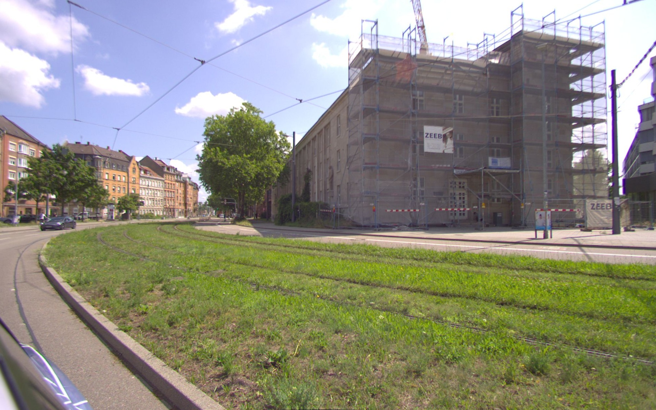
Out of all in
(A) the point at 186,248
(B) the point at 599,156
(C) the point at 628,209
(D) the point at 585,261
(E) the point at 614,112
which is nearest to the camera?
(D) the point at 585,261

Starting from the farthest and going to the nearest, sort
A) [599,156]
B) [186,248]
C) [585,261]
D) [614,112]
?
[599,156] → [614,112] → [186,248] → [585,261]

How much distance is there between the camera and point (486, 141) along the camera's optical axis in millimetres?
27969

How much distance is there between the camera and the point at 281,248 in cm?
1399

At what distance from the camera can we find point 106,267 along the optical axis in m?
9.26

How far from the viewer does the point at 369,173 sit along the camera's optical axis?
26.5 meters

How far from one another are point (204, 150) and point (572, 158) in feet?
146

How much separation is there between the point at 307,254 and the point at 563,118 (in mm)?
25242

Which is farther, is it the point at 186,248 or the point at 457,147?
the point at 457,147

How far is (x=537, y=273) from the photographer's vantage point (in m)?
7.63

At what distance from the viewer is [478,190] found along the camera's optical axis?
2734 centimetres

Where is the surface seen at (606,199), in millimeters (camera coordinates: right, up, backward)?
(22618, 371, -27161)

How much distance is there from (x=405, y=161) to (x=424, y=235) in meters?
6.53

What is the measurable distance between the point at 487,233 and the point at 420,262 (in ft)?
44.9

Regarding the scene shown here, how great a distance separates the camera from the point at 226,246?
14653mm

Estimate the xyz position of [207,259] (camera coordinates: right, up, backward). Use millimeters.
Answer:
(-3677, -1738, -10889)

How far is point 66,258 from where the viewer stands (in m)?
10.9

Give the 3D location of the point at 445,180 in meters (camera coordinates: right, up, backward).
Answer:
(9.17, 1.68, -25.54)

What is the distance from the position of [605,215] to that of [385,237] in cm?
1488

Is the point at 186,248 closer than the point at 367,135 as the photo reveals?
Yes

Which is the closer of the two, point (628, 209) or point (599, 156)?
point (628, 209)

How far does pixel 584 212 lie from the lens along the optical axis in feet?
86.7

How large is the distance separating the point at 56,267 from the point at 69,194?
5371cm
